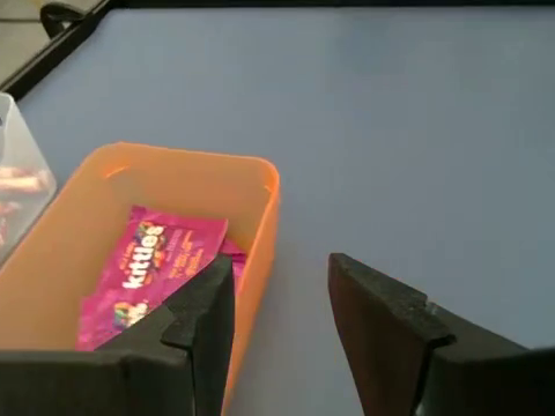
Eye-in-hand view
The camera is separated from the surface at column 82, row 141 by 0.353 meters.
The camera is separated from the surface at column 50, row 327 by 0.206 meters.
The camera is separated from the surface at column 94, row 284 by 0.239 meters.
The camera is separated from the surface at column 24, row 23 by 2.812 meters.
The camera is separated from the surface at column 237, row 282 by 0.232 meters.
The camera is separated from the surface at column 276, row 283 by 0.239 meters.
